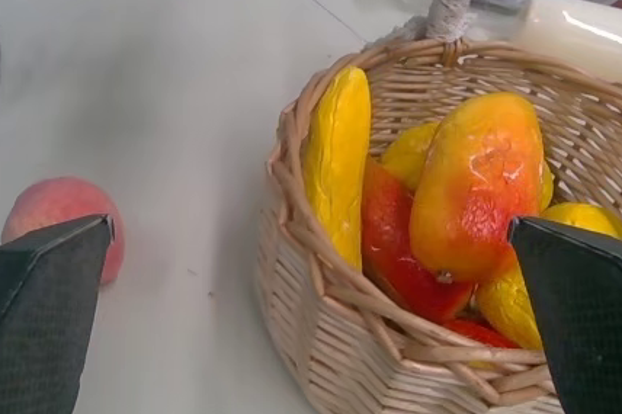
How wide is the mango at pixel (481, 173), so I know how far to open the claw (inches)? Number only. 1.9
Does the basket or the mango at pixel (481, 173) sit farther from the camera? mango
